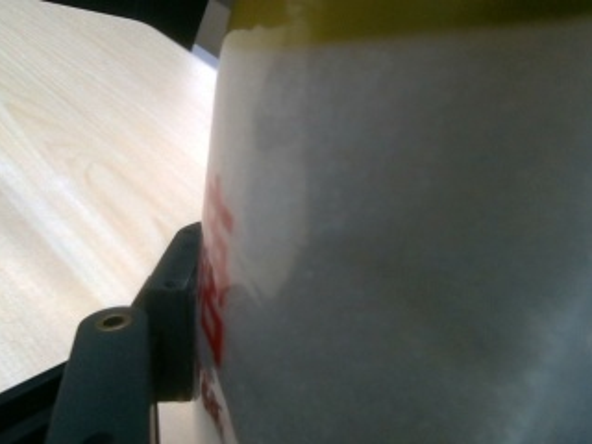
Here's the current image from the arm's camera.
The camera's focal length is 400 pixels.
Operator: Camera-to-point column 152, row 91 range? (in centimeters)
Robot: 43.6 centimeters.
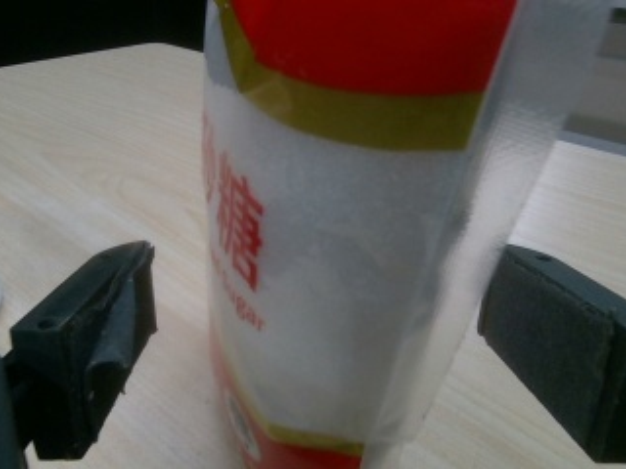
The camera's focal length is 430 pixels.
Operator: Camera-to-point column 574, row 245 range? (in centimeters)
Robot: 27.3 centimeters.
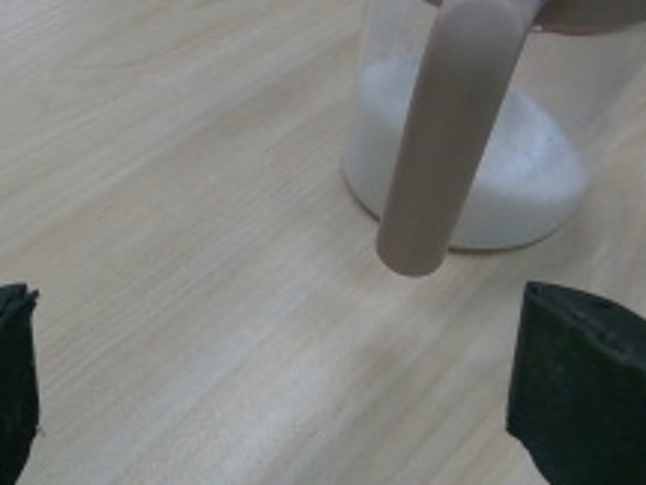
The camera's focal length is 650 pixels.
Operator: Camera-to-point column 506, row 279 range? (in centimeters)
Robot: 21.0 centimeters.
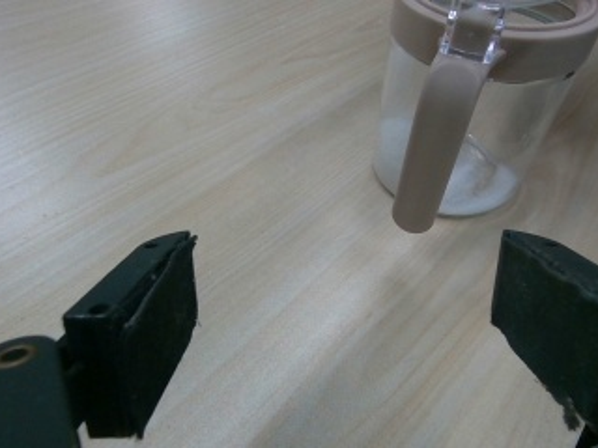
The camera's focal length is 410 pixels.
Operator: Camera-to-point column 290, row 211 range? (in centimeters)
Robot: 21.0 centimeters.
